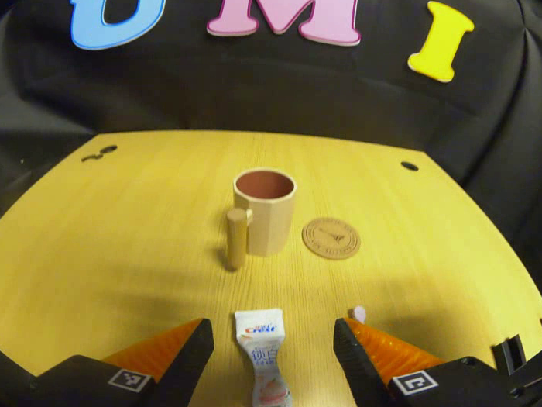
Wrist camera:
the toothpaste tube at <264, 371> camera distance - 18 centimeters.
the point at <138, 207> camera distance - 39 centimeters.
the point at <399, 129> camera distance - 62 centimeters.
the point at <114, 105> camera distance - 57 centimeters.
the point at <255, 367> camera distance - 18 centimeters.
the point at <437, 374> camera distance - 5 centimeters.
